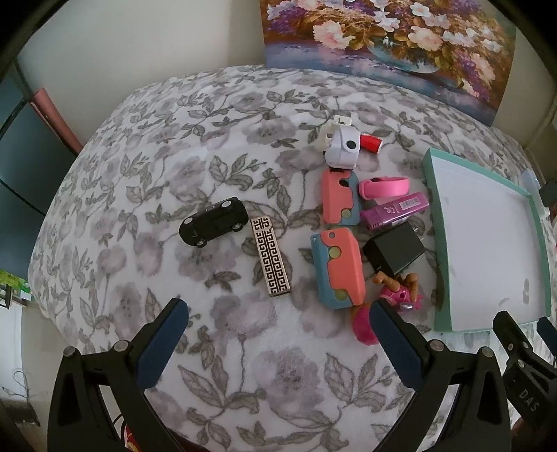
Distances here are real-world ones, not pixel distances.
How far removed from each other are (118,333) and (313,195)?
300mm

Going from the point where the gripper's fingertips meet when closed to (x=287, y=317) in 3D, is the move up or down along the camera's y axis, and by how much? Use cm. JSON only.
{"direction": "down", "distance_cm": 3.9}

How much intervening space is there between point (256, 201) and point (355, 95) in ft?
0.951

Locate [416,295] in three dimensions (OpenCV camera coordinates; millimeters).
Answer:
(129, 52, 163)

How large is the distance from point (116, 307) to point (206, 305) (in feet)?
0.451

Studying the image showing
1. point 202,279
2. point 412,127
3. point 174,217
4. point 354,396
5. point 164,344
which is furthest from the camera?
point 412,127

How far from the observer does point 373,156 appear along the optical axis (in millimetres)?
255

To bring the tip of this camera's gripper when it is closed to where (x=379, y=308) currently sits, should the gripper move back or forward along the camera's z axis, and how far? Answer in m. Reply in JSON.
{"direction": "back", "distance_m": 0.034}

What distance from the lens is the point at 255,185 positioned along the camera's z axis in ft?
0.832

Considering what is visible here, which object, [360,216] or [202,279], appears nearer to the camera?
[360,216]

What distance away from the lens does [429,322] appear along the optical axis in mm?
171

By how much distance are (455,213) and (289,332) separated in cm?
25.6

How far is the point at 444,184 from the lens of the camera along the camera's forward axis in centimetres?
22.6

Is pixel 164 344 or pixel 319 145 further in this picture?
pixel 319 145

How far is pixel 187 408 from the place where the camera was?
0.522ft

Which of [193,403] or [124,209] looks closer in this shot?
[193,403]

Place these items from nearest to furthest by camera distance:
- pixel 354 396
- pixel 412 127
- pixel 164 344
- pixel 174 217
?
pixel 164 344 < pixel 354 396 < pixel 174 217 < pixel 412 127

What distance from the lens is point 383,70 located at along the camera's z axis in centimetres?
31.7

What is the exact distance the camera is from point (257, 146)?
0.279 meters

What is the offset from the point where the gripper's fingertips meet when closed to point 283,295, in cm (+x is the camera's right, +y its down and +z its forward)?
(0.6, 2.0, 7.0)

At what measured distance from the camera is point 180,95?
38.6 cm

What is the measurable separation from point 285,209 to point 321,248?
2.85 inches

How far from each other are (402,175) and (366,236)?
0.112 m

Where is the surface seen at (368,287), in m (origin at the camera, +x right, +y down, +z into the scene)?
(0.091, 0.048, 0.195)

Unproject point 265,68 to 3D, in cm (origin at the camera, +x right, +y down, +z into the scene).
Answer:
(-2.9, -41.1, 39.3)

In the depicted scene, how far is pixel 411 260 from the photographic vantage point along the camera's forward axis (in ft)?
0.568

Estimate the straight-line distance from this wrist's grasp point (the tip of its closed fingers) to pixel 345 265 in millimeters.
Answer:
76
